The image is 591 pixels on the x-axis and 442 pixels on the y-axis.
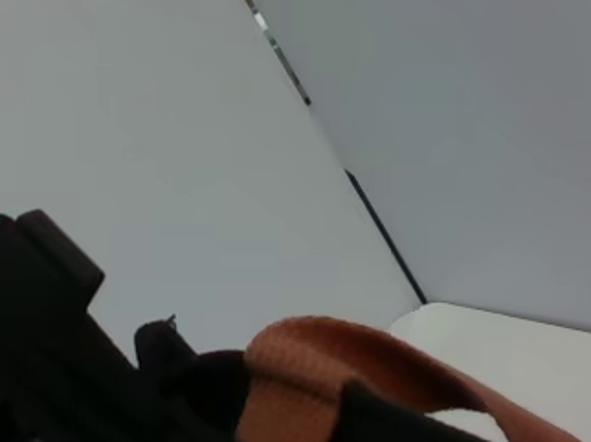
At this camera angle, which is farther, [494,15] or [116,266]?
[116,266]

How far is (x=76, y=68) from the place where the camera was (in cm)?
74.1

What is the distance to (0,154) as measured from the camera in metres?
0.72

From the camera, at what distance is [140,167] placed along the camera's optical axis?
0.77 metres

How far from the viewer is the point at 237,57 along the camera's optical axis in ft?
2.60

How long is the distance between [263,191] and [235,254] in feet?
0.16

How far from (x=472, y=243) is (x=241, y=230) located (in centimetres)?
16.8

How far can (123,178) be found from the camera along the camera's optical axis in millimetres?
761

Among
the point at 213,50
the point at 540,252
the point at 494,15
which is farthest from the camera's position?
the point at 213,50

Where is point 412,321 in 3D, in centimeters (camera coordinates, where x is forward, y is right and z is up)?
(82.8, 8.6, -7.4)

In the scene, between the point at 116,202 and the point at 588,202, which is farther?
the point at 116,202

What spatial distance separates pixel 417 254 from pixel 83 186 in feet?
0.81

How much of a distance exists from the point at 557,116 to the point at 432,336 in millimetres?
246

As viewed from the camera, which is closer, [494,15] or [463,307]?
[494,15]

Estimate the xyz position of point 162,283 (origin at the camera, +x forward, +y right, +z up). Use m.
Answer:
(0.779, -0.094, -0.044)

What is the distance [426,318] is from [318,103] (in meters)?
0.18

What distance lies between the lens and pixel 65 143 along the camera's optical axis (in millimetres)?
741

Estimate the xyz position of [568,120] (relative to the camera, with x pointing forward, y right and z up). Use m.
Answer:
(0.583, 0.140, 0.052)

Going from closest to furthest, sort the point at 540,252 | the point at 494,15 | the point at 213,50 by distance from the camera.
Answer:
1. the point at 494,15
2. the point at 540,252
3. the point at 213,50

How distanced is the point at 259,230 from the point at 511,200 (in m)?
0.21

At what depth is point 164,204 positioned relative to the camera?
0.78m

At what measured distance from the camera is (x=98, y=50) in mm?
746

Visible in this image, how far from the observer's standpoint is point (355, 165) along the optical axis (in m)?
0.81
